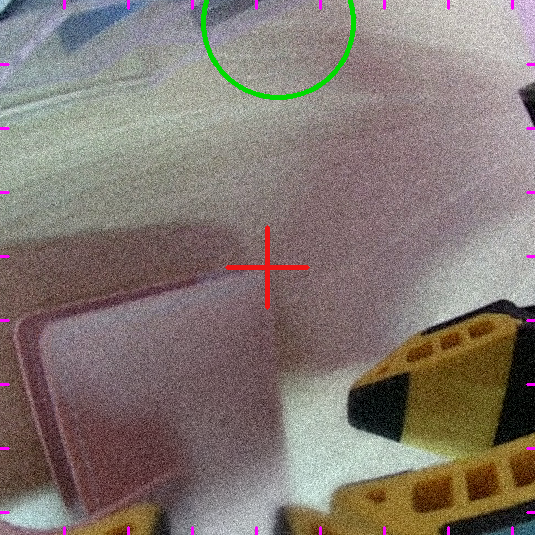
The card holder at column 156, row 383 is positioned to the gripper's left.
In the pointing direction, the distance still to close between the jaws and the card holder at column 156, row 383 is 3.0 centimetres.
